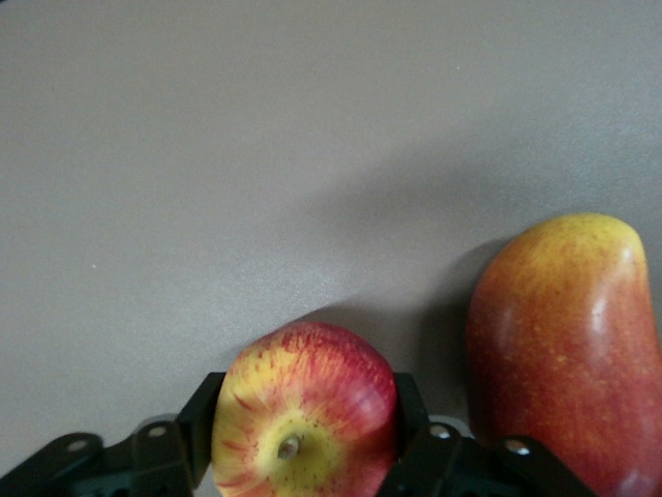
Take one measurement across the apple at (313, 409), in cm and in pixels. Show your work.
Physical size: about 5.8 cm
Opposite edges: (216, 409), (395, 409)
Size in the image = 395 - 216 = 179 px
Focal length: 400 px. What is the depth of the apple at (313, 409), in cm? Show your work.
Depth = focal length * physical size / size in the image = 400 * 5.8 / 179 = 13.0 cm
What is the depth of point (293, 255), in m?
0.189
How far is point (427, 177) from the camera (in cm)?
18.1
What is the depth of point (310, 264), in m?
0.188
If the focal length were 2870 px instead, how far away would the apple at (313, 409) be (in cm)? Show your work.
Depth = focal length * physical size / size in the image = 2870 * 5.8 / 179 = 93.0 cm
